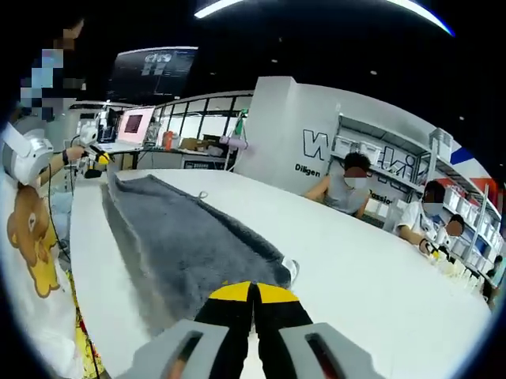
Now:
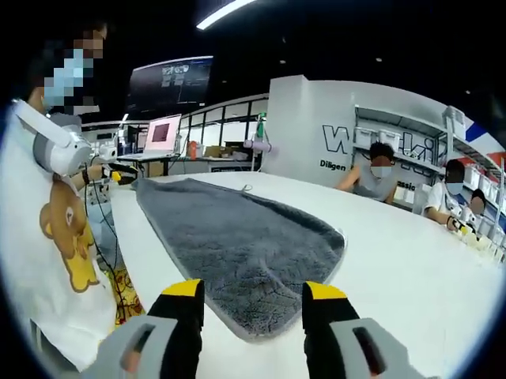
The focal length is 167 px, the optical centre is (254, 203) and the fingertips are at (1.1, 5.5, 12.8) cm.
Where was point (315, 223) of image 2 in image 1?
[264, 247]
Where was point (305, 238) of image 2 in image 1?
[251, 265]
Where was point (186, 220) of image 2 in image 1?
[137, 229]
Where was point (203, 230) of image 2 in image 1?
[149, 243]
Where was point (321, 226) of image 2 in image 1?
[270, 252]
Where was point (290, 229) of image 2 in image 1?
[237, 251]
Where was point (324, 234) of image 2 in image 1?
[272, 262]
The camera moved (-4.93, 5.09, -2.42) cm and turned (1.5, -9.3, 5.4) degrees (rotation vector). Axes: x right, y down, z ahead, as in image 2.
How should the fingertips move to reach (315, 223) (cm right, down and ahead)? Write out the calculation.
Same point in image 1: (264, 247)
Lens distortion: small
Without the rotation = (264, 247) rotated by (-1.5, 9.3, -5.4) degrees = (296, 250)
Disparity in y = 250 - 223 = 27 px
Pixels from centre = 250 - 203 = 47 px
Depth = (focal length * move down - pixels from centre * move ahead) / disparity = (167 * 5.09 - 47 * (-2.42)) / 27 = (850.03 - (-113.74)) / 27 = 963.77 / 27 = 35.7 cm
Right of the camera ~ 13.6 cm
Down from the camera ~ 4.4 cm
From the fingertips = (right, down, depth) - fingertips = (13.6, 4.4, 35.7) - (1.1, 5.5, 12.8) = (12.5, -1.1, 22.9) cm
Would closing now pinch that exact spot? no
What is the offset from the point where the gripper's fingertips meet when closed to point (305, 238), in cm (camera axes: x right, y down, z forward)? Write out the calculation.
Same point in image 1: (251, 265)
Lens distortion: small
Without the rotation = (251, 265) rotated by (-1.5, 9.3, -5.4) degrees = (285, 270)
Disparity in y = 270 - 238 = 32 px
Pixels from centre = 270 - 203 = 67 px
Depth = (focal length * move down - pixels from centre * move ahead) / disparity = (167 * 5.09 - 67 * (-2.42)) / 32 = (850.03 - (-162.14)) / 32 = 1012.17 / 32 = 31.6 cm
Right of the camera ~ 10.2 cm
Down from the camera ~ 7.1 cm
From the fingertips = (right, down, depth) - fingertips = (10.2, 7.1, 31.6) - (1.1, 5.5, 12.8) = (9.1, 1.6, 18.8) cm
Would closing now pinch that exact spot? no
